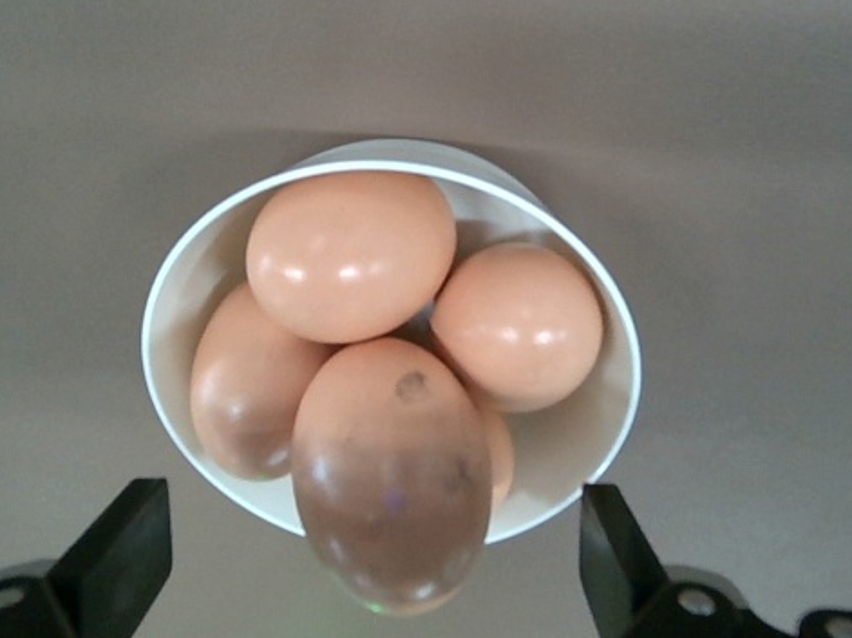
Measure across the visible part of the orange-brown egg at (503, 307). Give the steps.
True size ≈ 4.0 cm
Edges: (460, 264), (580, 384)
Size in the image = sqrt((580 - 460)^2 + (384 - 264)^2) = 170 px
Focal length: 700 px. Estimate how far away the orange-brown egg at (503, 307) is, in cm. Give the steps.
Depth = focal length * true size / size in the image = 700 * 4.0 / 170 = 16.5 cm
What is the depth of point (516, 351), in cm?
15.7
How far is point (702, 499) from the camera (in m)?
0.24
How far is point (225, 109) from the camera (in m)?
0.18
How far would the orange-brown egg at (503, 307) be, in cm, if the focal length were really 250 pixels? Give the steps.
Depth = focal length * true size / size in the image = 250 * 4.0 / 170 = 5.9 cm
